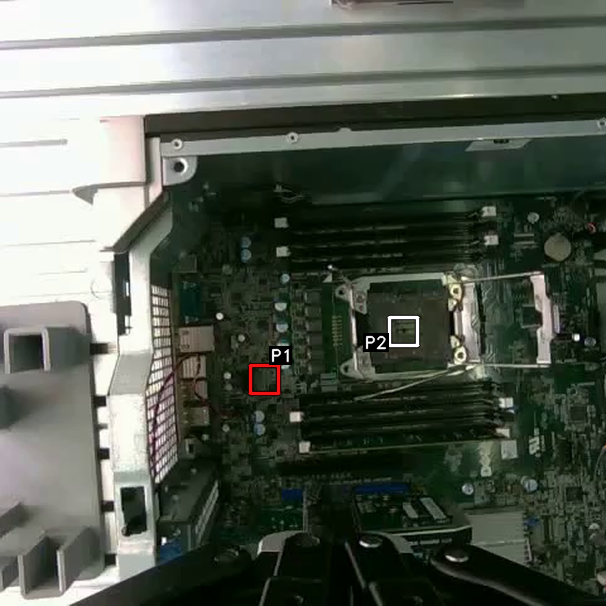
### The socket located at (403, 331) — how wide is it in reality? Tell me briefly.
Maybe 5.6 centimetres.

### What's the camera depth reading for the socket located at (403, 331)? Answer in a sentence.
The socket located at (403, 331) sits about 36.2 centimetres away.

